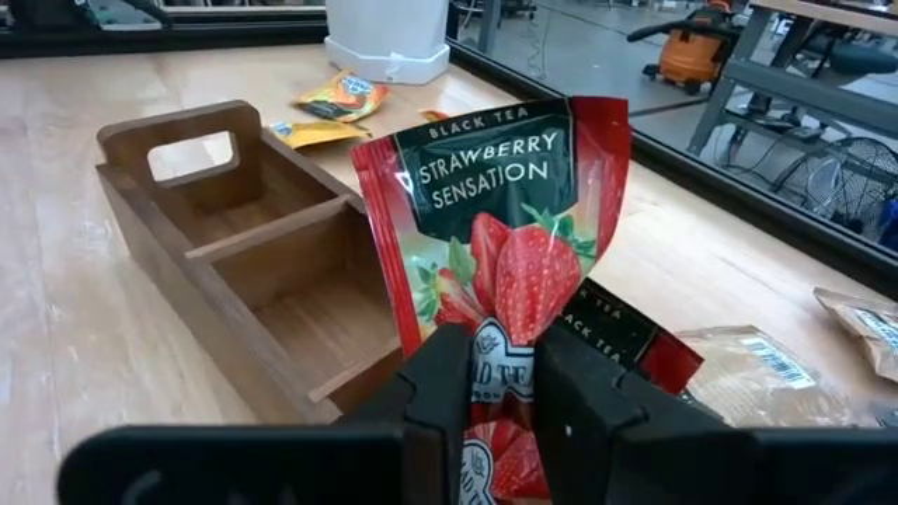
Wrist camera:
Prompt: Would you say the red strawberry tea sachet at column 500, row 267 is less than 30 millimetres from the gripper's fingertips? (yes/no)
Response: yes

